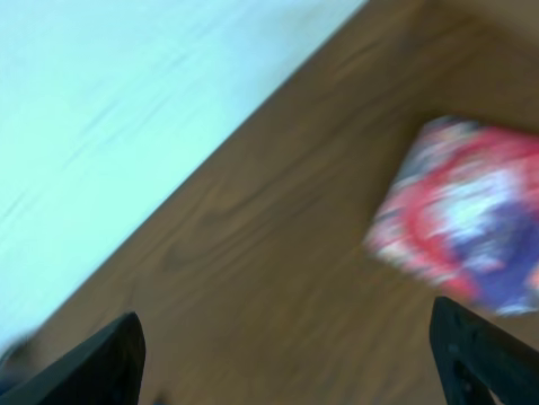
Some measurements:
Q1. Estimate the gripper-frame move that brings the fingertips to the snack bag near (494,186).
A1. 167 millimeters to the right, then 35 millimeters down, then 190 millimeters forward.

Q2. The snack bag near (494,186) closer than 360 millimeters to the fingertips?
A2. Yes.

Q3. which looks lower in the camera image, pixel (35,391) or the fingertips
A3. Pixel (35,391).

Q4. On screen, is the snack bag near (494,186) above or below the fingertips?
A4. Above.

